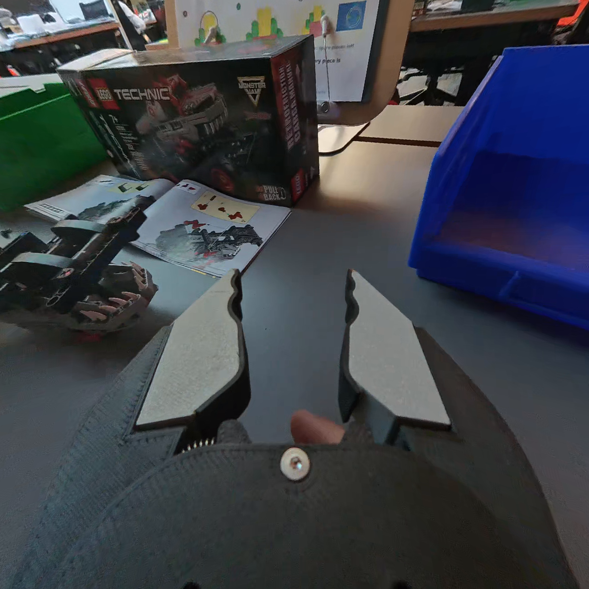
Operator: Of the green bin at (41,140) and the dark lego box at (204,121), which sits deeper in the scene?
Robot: green bin
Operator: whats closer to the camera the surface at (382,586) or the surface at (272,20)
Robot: surface at (382,586)
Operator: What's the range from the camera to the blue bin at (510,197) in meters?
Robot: 0.273
